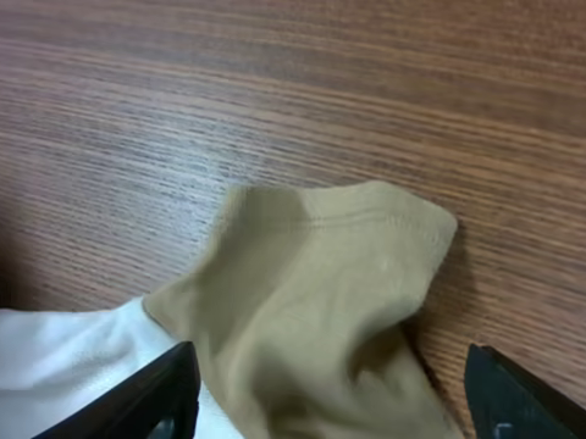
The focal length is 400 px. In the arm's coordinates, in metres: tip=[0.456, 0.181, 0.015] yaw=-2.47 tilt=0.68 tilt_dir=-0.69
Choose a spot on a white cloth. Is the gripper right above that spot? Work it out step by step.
White cloth: pixel (40, 360)
Where the gripper would land: (349, 357)
Error right in the picture ≈ -0.113 m
Error up in the picture ≈ -0.005 m
Picture right, in the arm's axes = (cos(yaw), sin(yaw)) = (cos(-2.47), sin(-2.47)) = (-0.783, -0.622)
Picture up, in the arm's axes = (-sin(yaw), cos(yaw)) = (0.622, -0.783)
Move = error right × picture right + error up × picture up = -0.113 × (-0.783, -0.622) + (-0.005) × (0.622, -0.783) = (0.085, 0.074) m
Goal = tip + move = (0.456, 0.181) + (0.085, 0.074) = (0.541, 0.255) m
Length of the move = √(0.085² + 0.074²) = 0.113 m
Lined up (within 0.02 m)? 0.113 ≥ 0.02, so no
